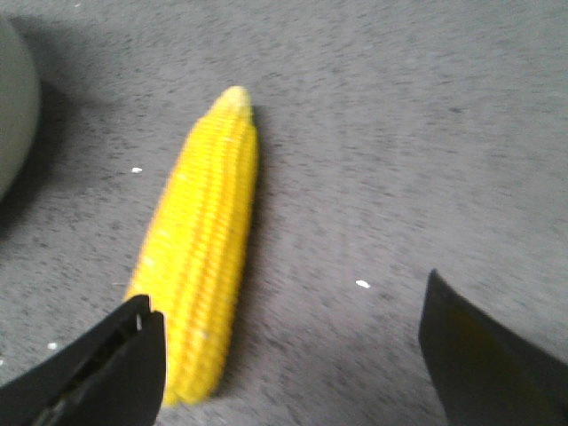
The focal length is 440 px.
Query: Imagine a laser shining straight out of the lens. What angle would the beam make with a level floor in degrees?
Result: About 61°.
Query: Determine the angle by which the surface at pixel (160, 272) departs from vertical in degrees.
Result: About 84°.
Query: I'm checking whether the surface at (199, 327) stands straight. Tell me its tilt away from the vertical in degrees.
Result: About 56°.
